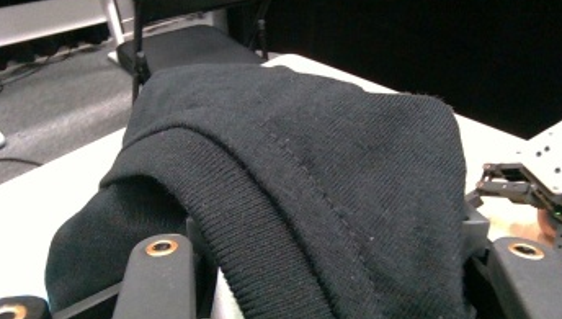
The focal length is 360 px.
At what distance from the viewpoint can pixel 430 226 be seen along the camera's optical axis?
0.07m

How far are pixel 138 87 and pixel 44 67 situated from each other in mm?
1443

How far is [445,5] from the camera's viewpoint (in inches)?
46.33

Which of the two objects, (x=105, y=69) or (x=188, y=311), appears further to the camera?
(x=105, y=69)

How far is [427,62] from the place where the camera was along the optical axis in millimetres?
1304

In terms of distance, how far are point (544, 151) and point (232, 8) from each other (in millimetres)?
1550

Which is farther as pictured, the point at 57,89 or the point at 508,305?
the point at 57,89

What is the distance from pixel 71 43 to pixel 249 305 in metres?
2.79

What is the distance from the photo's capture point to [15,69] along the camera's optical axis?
2184mm

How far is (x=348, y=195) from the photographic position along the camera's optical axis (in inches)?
2.83

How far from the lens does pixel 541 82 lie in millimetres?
1062

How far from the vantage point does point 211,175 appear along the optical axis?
0.239 feet

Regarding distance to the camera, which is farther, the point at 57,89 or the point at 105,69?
the point at 105,69

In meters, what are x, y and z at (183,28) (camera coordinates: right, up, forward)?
(-0.382, 0.514, 1.425)

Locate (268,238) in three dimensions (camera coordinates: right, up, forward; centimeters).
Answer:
(-0.2, -1.5, 6.7)

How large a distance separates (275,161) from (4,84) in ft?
8.33

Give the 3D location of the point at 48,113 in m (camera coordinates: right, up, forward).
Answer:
(-1.167, 0.228, 1.810)

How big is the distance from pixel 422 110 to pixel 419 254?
3.3cm

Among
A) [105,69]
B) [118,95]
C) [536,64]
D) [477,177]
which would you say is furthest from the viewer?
[105,69]

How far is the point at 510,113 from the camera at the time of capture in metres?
1.17

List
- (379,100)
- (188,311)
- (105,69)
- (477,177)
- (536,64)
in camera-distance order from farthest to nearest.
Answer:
(105,69) → (536,64) → (477,177) → (379,100) → (188,311)

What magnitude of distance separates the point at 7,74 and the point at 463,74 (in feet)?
7.96

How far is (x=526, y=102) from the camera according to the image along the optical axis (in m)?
1.11
